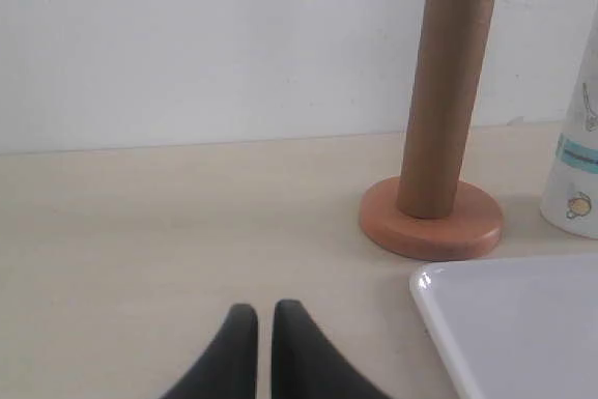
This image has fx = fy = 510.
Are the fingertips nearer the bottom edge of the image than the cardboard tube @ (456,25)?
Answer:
Yes.
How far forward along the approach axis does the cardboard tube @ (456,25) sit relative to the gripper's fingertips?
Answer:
309 millimetres.
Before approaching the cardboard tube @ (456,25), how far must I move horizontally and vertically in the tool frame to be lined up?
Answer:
141 millimetres right and 77 millimetres up.
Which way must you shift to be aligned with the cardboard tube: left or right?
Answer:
Right.
